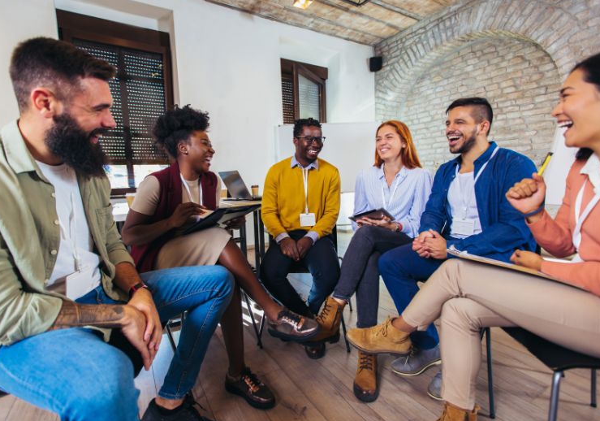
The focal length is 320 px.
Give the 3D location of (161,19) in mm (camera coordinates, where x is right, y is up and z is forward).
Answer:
(-1857, 2559, 4306)

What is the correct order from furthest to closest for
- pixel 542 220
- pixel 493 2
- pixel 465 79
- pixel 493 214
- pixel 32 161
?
pixel 465 79
pixel 493 2
pixel 493 214
pixel 542 220
pixel 32 161

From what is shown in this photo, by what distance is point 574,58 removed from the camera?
3526mm

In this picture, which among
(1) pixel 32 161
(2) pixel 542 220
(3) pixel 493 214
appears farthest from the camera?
(3) pixel 493 214

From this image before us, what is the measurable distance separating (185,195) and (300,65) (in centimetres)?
447

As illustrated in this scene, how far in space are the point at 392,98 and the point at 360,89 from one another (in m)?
0.61

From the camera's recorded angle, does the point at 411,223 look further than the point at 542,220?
Yes

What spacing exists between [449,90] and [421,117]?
606mm

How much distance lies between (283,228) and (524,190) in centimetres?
132

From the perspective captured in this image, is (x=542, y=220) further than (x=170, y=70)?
No

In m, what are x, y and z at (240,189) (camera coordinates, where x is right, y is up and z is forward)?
(-0.58, 0.20, 3.15)

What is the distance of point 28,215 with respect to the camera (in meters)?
0.85

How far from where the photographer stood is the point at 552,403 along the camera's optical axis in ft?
2.78

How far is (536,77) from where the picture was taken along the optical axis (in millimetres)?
4129

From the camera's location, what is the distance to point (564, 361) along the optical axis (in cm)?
86

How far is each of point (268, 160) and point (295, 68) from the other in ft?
5.60

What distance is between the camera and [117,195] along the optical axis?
13.7 feet

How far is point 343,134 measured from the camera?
16.9 ft

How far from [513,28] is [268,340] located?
4.68 m

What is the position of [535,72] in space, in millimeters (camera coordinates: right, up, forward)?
(3088, 1803, 4138)

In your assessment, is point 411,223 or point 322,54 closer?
point 411,223

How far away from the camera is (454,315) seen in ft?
3.59

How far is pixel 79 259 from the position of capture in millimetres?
1034
